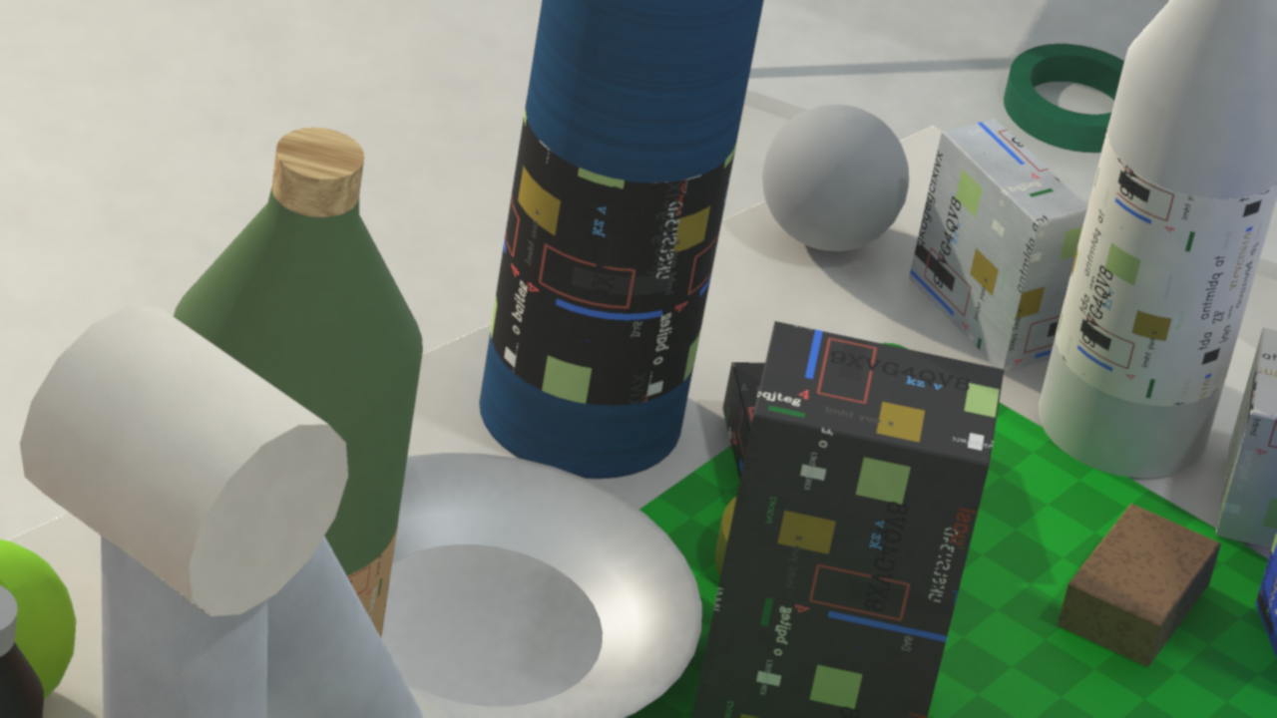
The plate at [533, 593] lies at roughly 1.85 metres from the camera.
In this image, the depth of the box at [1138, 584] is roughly 1.88 metres.
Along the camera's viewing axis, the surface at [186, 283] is 3.08 metres out.
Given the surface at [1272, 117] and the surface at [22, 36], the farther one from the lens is the surface at [22, 36].
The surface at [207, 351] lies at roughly 1.34 metres from the camera.
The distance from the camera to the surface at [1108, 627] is 1.88 metres.
